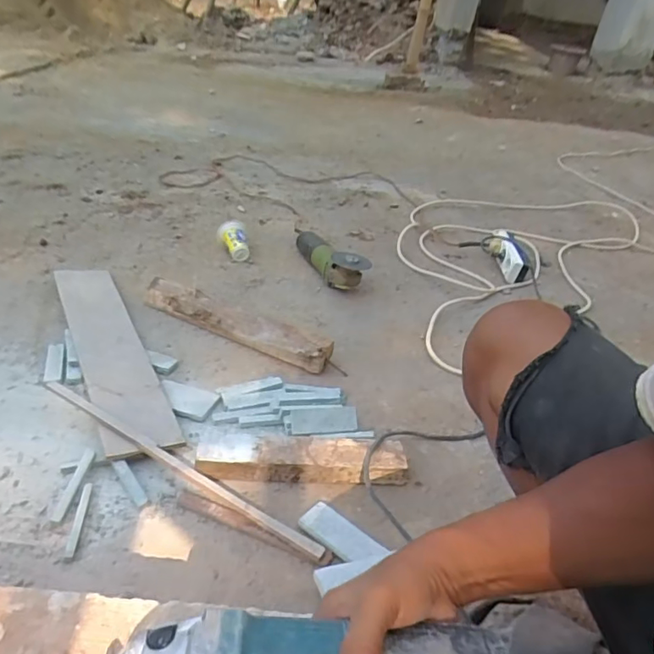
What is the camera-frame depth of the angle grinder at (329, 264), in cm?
120.1
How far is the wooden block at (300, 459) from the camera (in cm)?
71.3
